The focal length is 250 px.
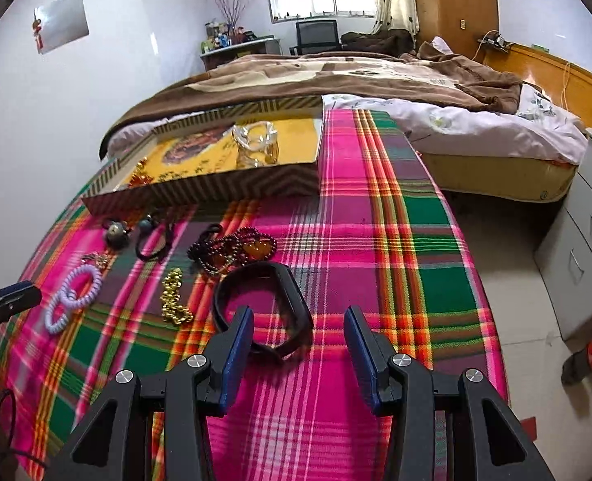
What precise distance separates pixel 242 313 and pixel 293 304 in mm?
34

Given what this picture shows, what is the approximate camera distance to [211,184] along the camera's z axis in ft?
0.730

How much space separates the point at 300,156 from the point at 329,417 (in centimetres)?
25.8

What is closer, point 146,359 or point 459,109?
point 146,359

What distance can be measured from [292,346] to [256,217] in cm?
12.5

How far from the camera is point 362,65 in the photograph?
3.493 ft

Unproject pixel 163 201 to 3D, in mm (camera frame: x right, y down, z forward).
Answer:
(-144, -44, 245)

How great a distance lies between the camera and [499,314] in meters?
0.588

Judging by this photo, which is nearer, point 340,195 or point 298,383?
point 298,383

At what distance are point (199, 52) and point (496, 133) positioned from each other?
2.704 m

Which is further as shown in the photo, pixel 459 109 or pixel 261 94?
pixel 261 94

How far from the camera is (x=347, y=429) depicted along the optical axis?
9.6 centimetres

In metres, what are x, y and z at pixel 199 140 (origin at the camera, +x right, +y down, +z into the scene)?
(-0.157, -0.165, 0.368)

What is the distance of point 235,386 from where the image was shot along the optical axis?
77mm

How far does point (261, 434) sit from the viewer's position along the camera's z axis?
99 mm

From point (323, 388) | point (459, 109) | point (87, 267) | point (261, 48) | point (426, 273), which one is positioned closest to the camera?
point (323, 388)

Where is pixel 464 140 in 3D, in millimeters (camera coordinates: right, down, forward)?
(445, -270, 520)

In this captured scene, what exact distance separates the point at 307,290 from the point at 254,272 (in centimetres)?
3.6

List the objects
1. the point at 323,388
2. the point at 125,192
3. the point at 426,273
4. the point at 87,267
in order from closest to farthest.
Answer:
1. the point at 323,388
2. the point at 426,273
3. the point at 87,267
4. the point at 125,192

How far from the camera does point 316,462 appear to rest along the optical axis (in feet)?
0.281

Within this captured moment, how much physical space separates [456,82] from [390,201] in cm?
124.0

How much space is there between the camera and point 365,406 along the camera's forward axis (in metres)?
0.103

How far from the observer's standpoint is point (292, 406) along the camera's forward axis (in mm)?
109
